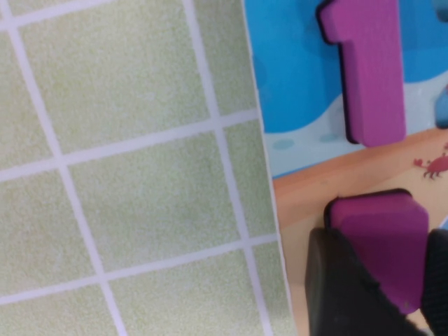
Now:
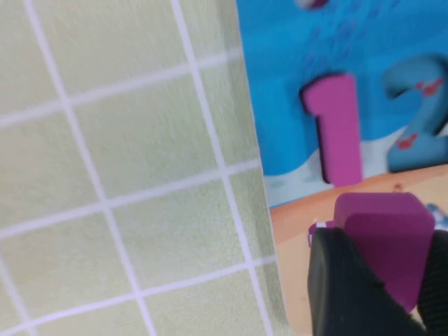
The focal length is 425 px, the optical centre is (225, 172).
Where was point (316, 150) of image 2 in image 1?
[339, 96]
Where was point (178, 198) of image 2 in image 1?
[156, 155]
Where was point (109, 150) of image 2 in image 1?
[66, 88]
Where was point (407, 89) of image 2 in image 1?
out of view
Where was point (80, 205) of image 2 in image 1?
[27, 160]
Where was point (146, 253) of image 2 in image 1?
[114, 225]
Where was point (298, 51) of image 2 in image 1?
out of view
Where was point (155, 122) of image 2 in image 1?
[127, 51]
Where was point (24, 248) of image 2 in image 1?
out of view
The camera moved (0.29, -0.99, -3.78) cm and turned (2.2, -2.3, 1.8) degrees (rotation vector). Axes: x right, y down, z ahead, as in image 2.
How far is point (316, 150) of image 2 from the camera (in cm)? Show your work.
Match in image 1: (339, 96)
Lens distortion: small
Corrected for the turn = (339, 96) rotated by (-2.2, 2.3, -1.8) degrees = (354, 108)
Shift in y = 108 - 150 = -42 px
Pixels from centre = 108 - 172 = -64 px
Depth = (focal length * move down - pixels from centre * move ahead) / shift = (425 * (-0.99) - (-64) * (-3.78)) / (-42) = (-420.75 - 241.92) / (-42) = -662.67 / (-42) = 15.8 cm
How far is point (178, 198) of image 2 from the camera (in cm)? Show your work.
Match in image 1: (156, 155)
Lens distortion: small
Corrected for the turn = (156, 155) rotated by (-2.2, 2.3, -1.8) degrees = (173, 173)
Shift in y = 173 - 198 = -25 px
Pixels from centre = 173 - 172 = 1 px
Depth = (focal length * move down - pixels from centre * move ahead) / shift = (425 * (-0.99) - 1 * (-3.78)) / (-25) = (-420.75 - (-3.78)) / (-25) = -416.97 / (-25) = 16.7 cm
